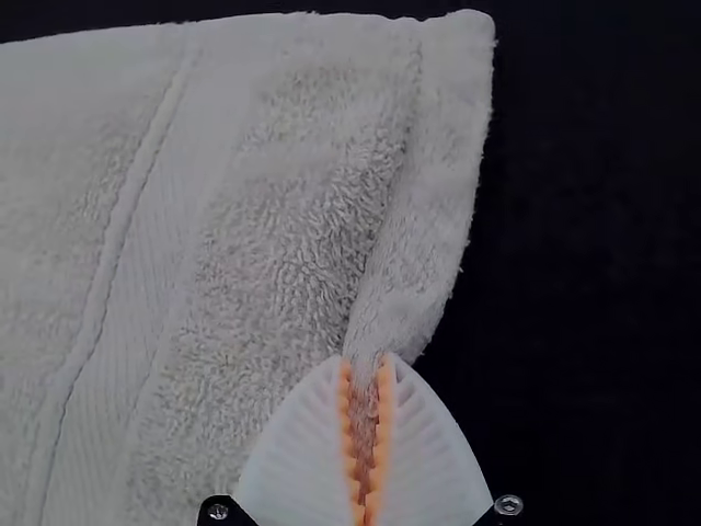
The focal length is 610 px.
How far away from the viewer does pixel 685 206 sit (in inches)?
5.30

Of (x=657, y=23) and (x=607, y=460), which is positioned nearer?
(x=607, y=460)

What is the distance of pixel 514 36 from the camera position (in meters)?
0.166

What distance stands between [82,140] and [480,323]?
0.460 feet

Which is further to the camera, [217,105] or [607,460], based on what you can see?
[217,105]

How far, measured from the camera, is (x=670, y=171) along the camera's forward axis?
0.139m

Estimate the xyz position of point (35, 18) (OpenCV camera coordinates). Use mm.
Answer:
(-158, -127, 227)

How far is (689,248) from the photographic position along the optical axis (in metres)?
0.130

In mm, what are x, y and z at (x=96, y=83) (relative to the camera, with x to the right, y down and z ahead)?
(-95, -70, 189)

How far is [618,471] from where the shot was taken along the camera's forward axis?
0.113 m

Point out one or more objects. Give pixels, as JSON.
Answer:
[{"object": "towel", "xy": [285, 208]}]

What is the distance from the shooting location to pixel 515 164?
0.147 meters

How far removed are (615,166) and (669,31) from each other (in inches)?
2.69

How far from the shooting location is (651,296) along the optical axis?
127 millimetres

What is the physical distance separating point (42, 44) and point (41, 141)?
0.062 meters

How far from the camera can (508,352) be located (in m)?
0.128
